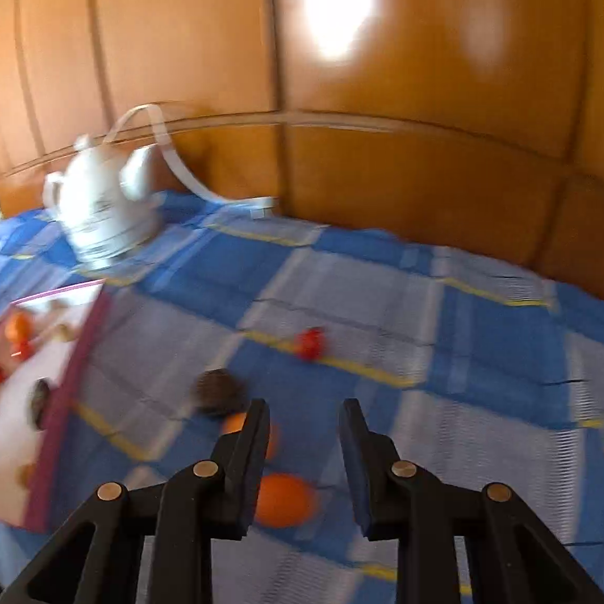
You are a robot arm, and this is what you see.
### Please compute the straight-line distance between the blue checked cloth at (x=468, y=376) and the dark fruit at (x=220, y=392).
About 21.8 centimeters.

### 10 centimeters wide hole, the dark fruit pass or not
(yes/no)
yes

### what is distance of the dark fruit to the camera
About 24.3 centimeters from the camera.

